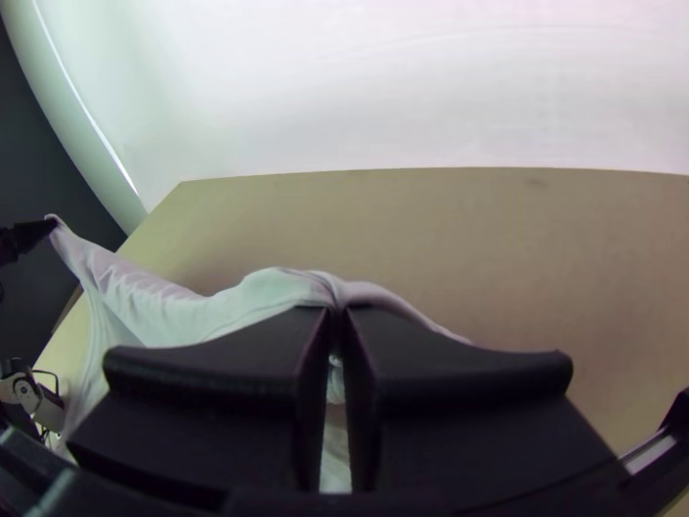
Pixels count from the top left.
lens-to-pixel (122, 226) distance	1.487 m
lens-to-pixel (280, 338) distance	0.065 m
lens-to-pixel (137, 207) distance	1.201 m
lens-to-pixel (381, 108) distance	0.493 m
lens-to-pixel (532, 211) distance	0.385 m
lens-to-pixel (285, 153) distance	0.649 m
